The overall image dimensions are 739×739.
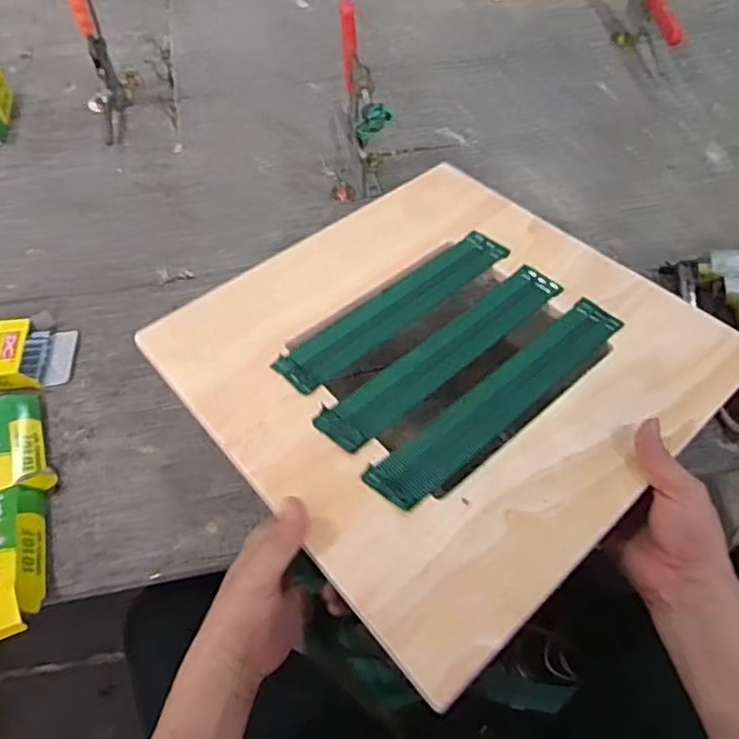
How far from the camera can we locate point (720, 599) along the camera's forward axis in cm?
47.6

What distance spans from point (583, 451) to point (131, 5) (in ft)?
3.614

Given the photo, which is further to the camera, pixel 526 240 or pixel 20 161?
pixel 20 161

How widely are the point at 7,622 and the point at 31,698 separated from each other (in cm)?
57.9

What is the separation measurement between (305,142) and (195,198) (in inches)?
7.12

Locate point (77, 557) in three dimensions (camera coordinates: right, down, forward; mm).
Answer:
(-293, 189, 651)

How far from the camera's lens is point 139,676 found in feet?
2.267

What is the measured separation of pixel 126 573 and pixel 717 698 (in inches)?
20.68

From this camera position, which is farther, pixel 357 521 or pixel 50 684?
pixel 50 684

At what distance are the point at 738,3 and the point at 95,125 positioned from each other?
41.83 inches

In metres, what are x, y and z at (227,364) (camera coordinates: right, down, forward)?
(-0.126, -0.004, 0.575)

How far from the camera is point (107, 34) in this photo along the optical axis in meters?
1.079

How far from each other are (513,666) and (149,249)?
0.839m

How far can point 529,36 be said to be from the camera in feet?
3.575

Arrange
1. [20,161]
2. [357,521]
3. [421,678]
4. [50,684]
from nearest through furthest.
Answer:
[421,678], [357,521], [20,161], [50,684]

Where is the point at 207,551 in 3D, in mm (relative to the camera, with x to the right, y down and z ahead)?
(-163, 183, 655)

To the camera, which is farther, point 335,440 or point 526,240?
point 526,240

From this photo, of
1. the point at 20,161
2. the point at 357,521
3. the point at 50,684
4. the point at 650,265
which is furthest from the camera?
the point at 50,684

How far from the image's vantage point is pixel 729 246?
0.815m

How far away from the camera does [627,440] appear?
1.767ft

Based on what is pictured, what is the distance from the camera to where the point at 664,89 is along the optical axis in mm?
990

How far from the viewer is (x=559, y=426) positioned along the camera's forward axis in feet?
1.796

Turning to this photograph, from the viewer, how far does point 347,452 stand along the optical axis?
527 mm
